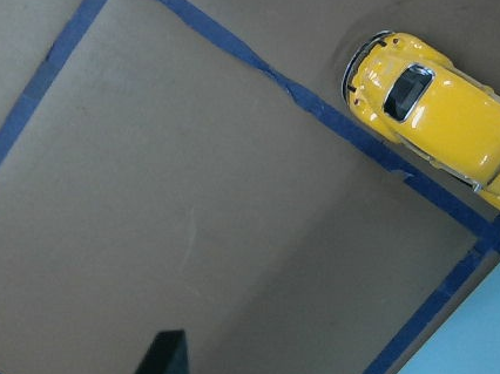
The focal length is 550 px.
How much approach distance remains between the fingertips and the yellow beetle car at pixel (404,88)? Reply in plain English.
Ignoring sideways offset, the yellow beetle car is ahead of the fingertips along the approach axis by 97 millimetres.

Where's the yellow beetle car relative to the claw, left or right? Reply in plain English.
Relative to the gripper, the yellow beetle car is on the right.

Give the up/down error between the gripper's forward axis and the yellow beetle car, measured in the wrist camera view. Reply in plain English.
The vertical component of the yellow beetle car's offset from the gripper axis, in the wrist image, is 73 millimetres up.

